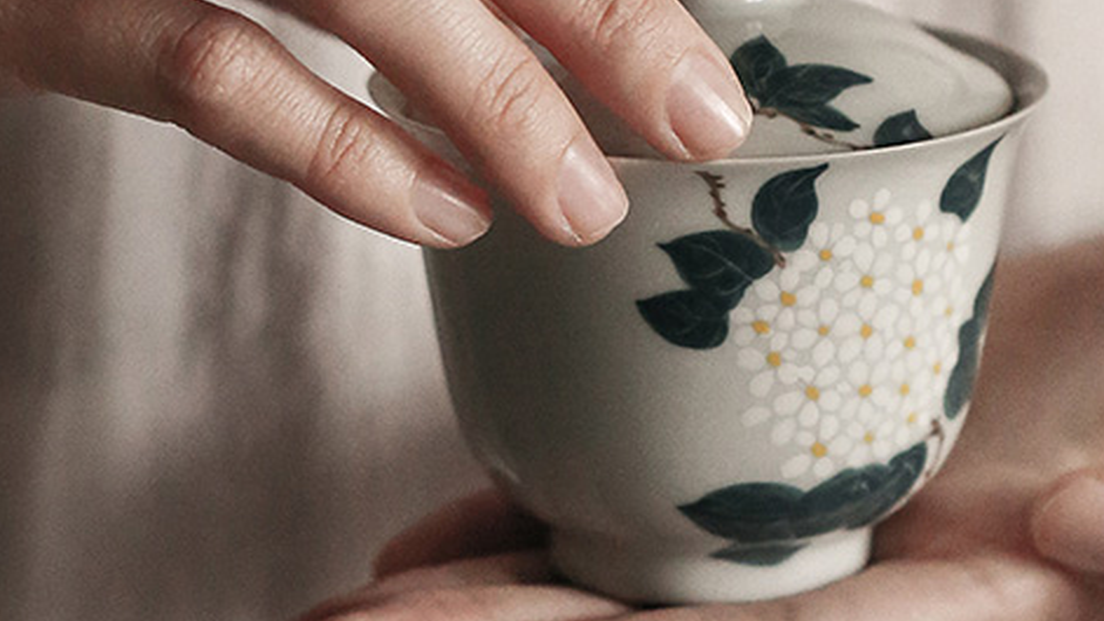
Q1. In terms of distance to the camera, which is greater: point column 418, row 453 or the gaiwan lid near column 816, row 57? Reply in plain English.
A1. Between point column 418, row 453 and the gaiwan lid near column 816, row 57, the one lying at greater depth is point column 418, row 453.

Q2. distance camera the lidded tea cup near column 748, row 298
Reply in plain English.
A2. The estimated depth of the lidded tea cup near column 748, row 298 from the camera is 0.351 m.

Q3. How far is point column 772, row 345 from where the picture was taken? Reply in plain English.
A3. Point column 772, row 345 has a depth from the camera of 0.355 m.

